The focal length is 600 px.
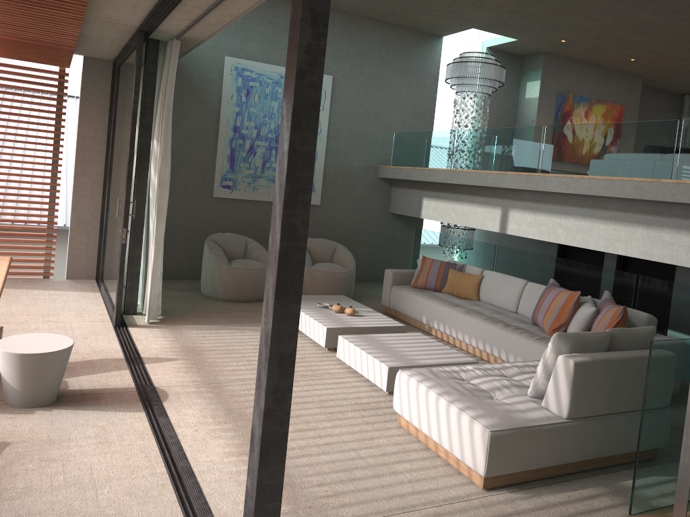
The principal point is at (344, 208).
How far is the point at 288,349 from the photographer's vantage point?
8.09 feet

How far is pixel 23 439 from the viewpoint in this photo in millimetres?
3481

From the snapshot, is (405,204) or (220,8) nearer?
(220,8)

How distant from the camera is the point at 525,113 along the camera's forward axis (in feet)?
36.0

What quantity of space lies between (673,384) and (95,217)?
7080mm

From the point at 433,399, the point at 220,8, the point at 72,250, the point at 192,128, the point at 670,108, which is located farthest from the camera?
the point at 670,108

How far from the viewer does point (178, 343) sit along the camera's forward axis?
5.56 m

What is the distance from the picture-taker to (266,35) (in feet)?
29.1

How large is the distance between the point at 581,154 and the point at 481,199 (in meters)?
1.78

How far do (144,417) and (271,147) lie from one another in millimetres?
5594

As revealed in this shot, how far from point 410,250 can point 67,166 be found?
24.1 ft

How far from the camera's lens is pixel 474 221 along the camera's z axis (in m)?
8.11

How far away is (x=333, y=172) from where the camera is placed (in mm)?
9575

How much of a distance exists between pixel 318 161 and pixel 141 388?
5538 millimetres

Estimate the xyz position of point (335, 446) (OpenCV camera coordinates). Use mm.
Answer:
(-57, 1502, 3753)

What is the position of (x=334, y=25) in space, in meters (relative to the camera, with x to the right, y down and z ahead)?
(-0.16, -2.87, 9.36)

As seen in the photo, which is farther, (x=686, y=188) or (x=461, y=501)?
(x=686, y=188)

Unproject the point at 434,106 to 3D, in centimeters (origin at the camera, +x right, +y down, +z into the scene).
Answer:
(155, -178, 1032)

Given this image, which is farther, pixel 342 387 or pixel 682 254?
pixel 682 254

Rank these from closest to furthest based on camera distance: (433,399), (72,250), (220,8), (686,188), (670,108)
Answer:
(433,399), (220,8), (686,188), (72,250), (670,108)

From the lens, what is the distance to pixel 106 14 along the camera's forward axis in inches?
212

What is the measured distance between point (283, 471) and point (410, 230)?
314 inches

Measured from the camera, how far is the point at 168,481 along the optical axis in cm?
318
